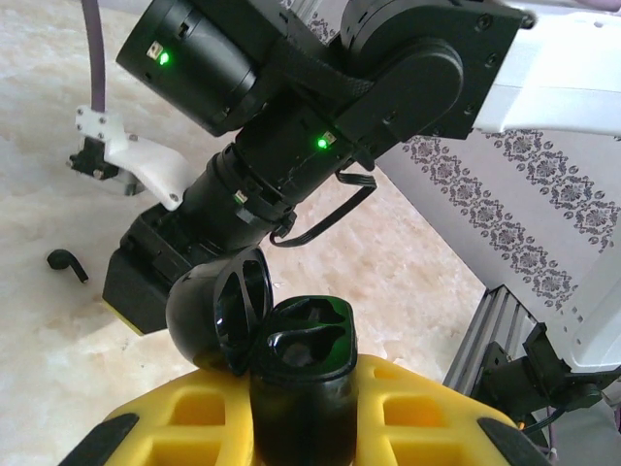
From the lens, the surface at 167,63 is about 0.17 metres away.
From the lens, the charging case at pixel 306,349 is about 0.08 metres away.
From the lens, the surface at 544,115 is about 0.19 metres away.
